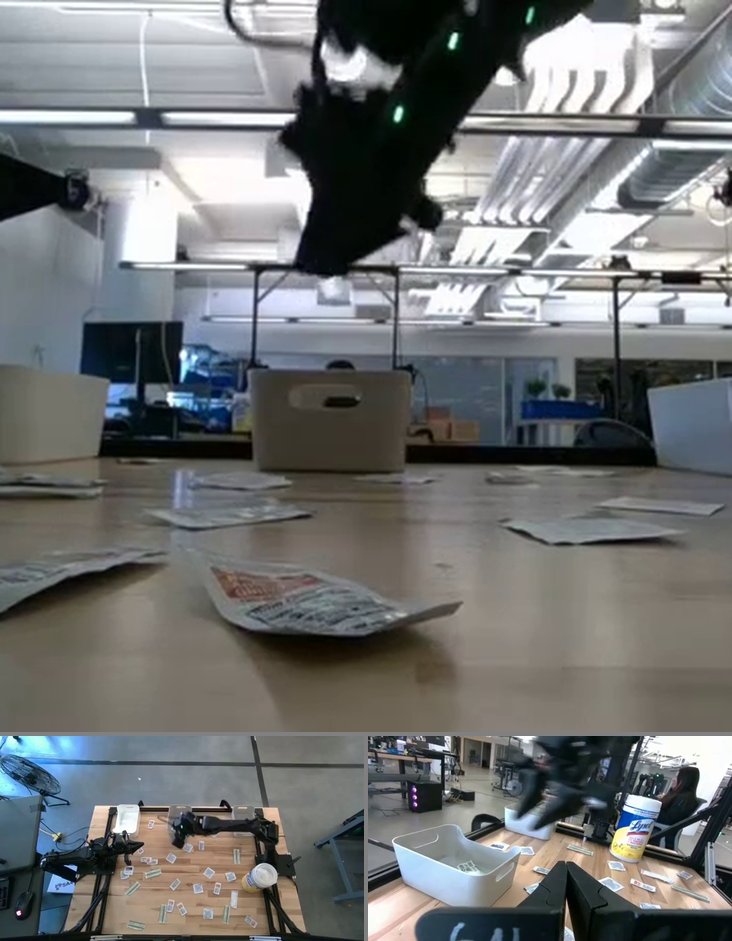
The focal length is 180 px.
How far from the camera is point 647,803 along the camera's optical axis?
55.7 centimetres

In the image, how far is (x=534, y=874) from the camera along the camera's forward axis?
445 mm

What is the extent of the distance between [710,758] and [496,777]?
4690 millimetres

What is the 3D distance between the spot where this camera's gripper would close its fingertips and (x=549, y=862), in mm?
412

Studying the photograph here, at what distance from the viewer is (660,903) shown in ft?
1.410

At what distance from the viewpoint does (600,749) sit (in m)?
0.282

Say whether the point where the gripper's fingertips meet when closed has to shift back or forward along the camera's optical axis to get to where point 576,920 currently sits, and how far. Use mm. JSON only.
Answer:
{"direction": "back", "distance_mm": 30}

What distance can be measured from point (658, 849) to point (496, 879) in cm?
69.7

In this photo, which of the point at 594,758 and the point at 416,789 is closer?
the point at 594,758

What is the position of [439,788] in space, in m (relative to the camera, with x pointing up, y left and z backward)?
(0.916, 1.938, -3.165)

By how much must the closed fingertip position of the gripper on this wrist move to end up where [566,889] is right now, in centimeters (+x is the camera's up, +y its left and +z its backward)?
(-0.1, 0.4, 3.2)

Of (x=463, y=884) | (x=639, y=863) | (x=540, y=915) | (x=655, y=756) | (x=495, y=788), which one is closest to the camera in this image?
(x=540, y=915)

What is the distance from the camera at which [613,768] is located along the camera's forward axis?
22.83 inches

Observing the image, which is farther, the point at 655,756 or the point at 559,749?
the point at 655,756

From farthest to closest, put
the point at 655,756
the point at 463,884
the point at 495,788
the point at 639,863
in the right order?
1. the point at 495,788
2. the point at 655,756
3. the point at 639,863
4. the point at 463,884

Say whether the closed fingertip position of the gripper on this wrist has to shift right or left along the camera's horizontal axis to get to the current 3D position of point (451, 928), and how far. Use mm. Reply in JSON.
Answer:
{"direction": "left", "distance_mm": 29}

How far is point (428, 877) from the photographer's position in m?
0.296

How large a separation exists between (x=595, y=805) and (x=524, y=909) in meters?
0.231

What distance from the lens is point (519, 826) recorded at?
675 millimetres

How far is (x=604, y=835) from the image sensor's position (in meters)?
0.745

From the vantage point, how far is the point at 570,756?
0.784ft

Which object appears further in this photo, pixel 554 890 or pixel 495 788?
pixel 495 788

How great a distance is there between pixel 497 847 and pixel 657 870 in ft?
1.696

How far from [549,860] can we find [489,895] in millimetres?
242

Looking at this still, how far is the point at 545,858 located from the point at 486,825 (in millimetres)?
260

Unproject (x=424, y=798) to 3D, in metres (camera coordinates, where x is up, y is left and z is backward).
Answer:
(0.690, 2.078, -2.994)

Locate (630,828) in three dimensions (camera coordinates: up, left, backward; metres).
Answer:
(0.040, -0.254, -0.590)
